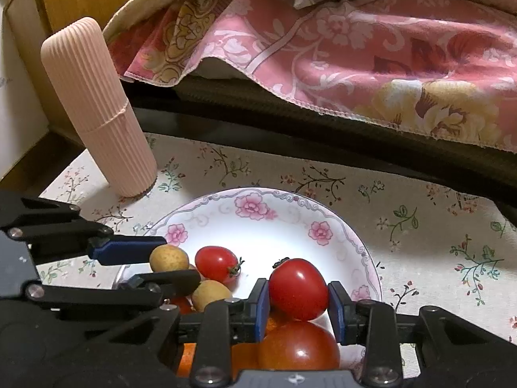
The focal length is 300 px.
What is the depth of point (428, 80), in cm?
14.6
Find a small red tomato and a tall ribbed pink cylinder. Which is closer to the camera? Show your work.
Small red tomato: at (298, 291), depth ≈ 13.2 cm
Tall ribbed pink cylinder: at (76, 57), depth ≈ 15.2 cm
Comparison: 13.2 < 15.2
Closer: small red tomato
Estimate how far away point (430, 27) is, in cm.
14.0
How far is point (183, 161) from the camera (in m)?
0.31
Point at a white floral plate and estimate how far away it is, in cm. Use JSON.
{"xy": [263, 225], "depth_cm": 22.5}
